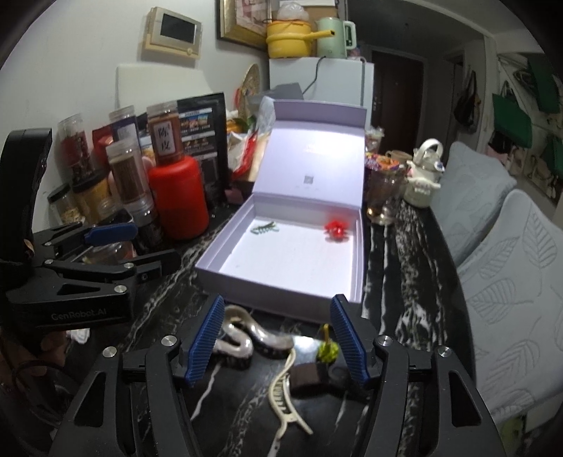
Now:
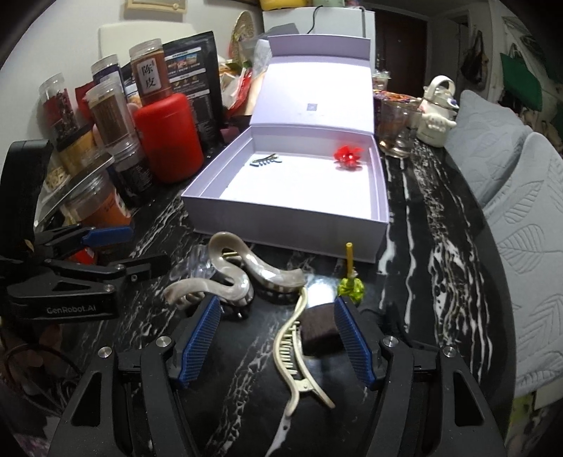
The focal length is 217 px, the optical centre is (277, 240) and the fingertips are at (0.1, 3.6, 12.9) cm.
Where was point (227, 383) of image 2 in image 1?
[232, 415]
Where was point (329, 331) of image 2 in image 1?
[310, 381]
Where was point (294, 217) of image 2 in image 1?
[286, 294]
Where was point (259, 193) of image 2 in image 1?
[258, 266]
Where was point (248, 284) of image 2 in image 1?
[250, 344]
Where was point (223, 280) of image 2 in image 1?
[231, 341]
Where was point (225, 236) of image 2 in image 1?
[234, 310]
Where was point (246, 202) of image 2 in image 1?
[249, 280]
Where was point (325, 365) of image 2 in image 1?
[306, 405]
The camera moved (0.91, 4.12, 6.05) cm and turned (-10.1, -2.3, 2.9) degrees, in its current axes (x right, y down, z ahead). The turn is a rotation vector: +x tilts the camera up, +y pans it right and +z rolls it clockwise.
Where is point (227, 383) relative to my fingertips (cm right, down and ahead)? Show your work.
Same point in image 1: (232, 415)
Lens distortion: noticeable, but triangulation still works here
Corrected for the turn = (232, 415) rotated by (10.1, 2.3, -2.9) degrees = (252, 360)
Shift in x = 252 − 227 = 25 px
Pixels from centre = 252 − 277 = -25 px
Depth = (focal length × move right − pixels from centre × move ahead) / shift = (217 × 0.91 − (-25) × 6.05) / 25 = (197.47 − (-151.25)) / 25 = 348.72 / 25 = 13.9 cm
Right of the camera ≈ -3.9 cm
Down from the camera ≈ 11.2 cm
From the fingertips = (right, down, depth) − fingertips = (-3.9, 11.2, 13.9) − (0.1, 3.6, 12.9) = (-4.0, 7.6, 1.0) cm
Between the fingers? no
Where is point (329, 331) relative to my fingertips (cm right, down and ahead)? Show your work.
Same point in image 1: (310, 381)
Lens distortion: too large to triangulate
Depth ≈ 13.8 cm
Right of the camera ≈ 3.6 cm
Down from the camera ≈ 6.3 cm
From the fingertips = (right, down, depth) − fingertips = (3.6, 6.3, 13.8) − (0.1, 3.6, 12.9) = (3.5, 2.7, 0.9) cm
Between the fingers? no
